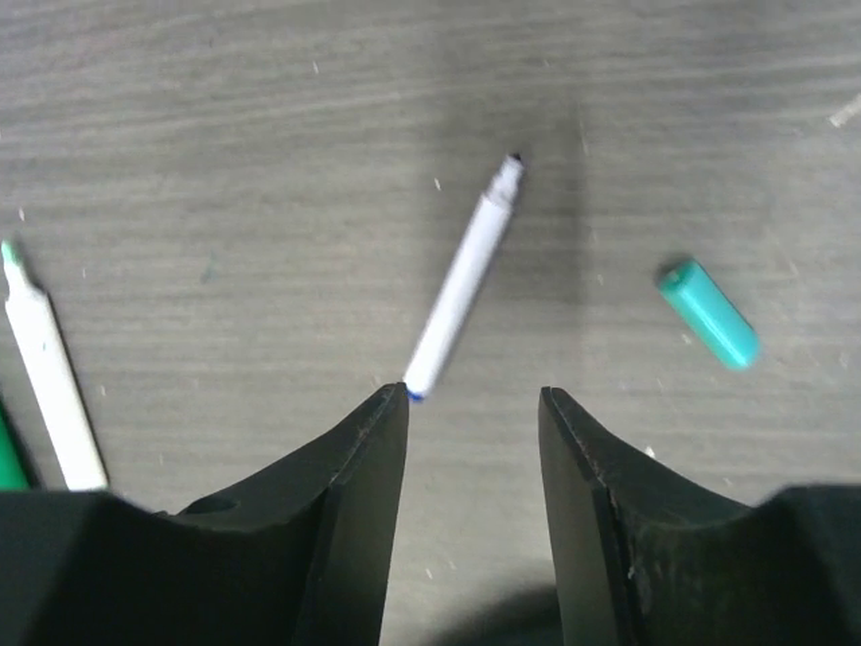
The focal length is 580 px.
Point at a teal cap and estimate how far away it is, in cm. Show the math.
Pixel: (688, 288)
Edge pixels: (672, 270), (753, 361)
Size in the image = sqrt((753 - 672)**2 + (361 - 270)**2) = 122 px
Physical size ~ 3.3 cm
Depth = focal length * physical size / size in the image = 580 * 3.3 / 122 = 15.7 cm
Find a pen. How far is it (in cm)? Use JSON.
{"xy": [486, 229], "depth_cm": 16.5}
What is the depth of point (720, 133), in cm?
14.7
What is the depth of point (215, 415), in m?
0.219
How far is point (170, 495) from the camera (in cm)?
24.3
